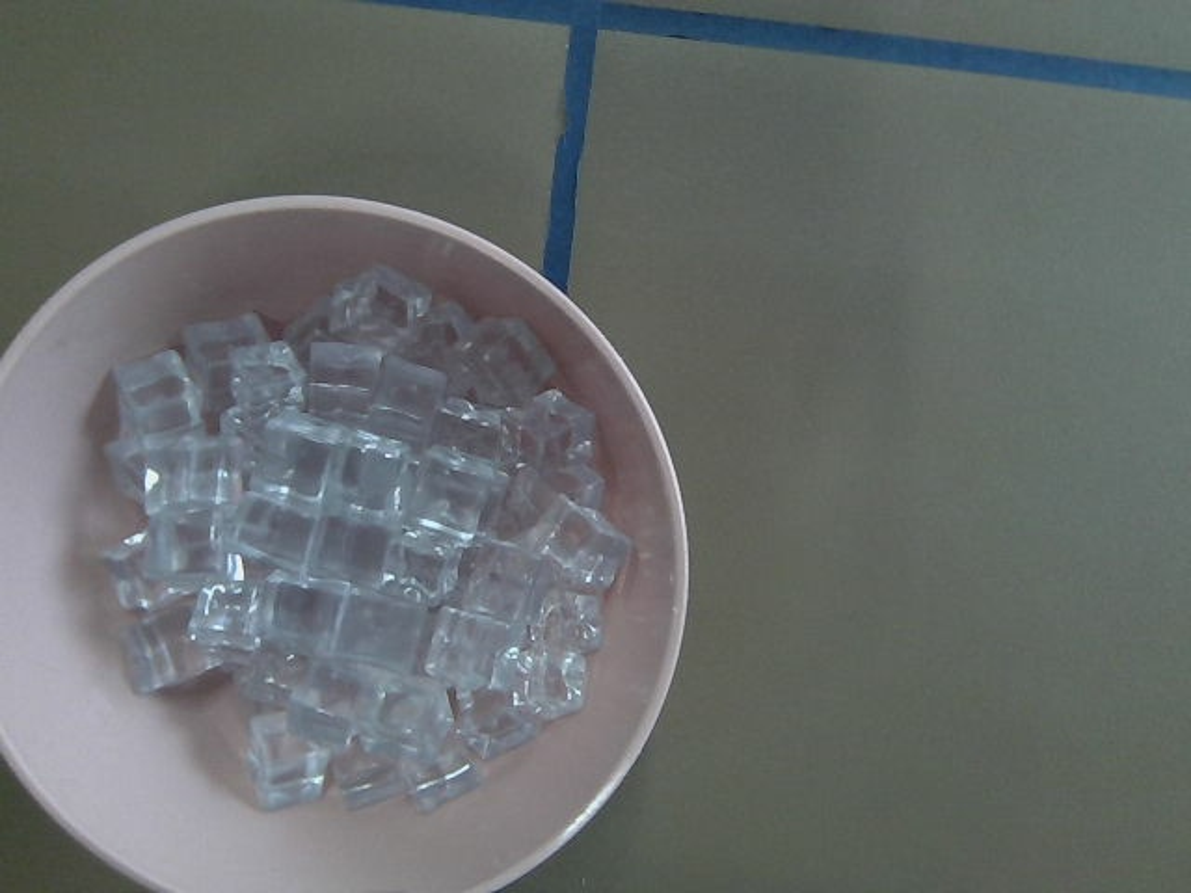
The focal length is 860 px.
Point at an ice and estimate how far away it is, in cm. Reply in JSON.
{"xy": [287, 763], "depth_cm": 28.0}
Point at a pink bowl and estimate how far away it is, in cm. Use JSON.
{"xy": [138, 773], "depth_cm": 26.4}
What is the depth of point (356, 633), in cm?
27.3
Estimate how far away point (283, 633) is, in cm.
27.2
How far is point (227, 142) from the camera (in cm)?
32.0
